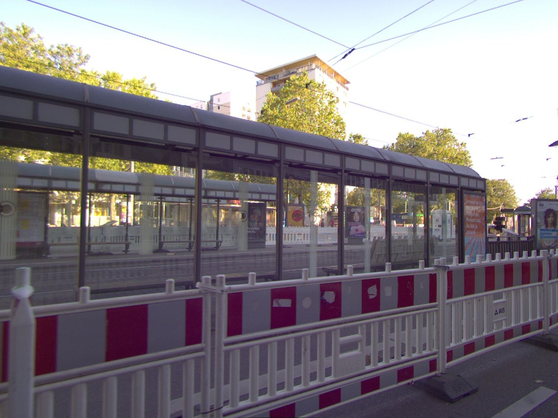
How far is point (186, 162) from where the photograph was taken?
6.27m

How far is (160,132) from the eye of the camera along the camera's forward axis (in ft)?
14.4

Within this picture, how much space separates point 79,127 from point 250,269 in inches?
284

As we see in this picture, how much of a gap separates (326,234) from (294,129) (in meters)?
14.6

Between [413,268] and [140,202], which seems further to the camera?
[413,268]

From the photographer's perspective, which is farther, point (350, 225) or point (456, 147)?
point (456, 147)

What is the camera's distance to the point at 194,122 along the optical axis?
4629 mm

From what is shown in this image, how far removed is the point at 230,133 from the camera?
506 centimetres

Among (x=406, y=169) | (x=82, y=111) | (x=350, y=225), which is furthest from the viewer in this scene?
(x=350, y=225)

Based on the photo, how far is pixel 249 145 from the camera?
5187 mm

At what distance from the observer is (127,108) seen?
4.26 meters

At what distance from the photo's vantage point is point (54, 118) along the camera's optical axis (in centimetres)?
375

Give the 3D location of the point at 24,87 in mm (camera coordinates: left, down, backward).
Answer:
(2631, -1205, -3570)

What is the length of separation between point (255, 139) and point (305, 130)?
55.1 inches

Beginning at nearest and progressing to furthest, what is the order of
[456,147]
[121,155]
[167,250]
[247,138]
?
[247,138] → [121,155] → [167,250] → [456,147]

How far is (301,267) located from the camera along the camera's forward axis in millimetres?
10721

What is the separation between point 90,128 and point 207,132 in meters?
1.44

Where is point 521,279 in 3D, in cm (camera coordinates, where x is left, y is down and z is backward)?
(-285, 80, -402)

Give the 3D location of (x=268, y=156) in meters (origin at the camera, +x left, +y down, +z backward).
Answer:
(0.17, -0.81, -5.55)

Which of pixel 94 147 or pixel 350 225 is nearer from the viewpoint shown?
pixel 94 147

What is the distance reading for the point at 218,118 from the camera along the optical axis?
5121 mm

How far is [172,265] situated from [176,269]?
2.74 feet

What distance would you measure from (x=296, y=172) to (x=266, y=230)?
34.7ft
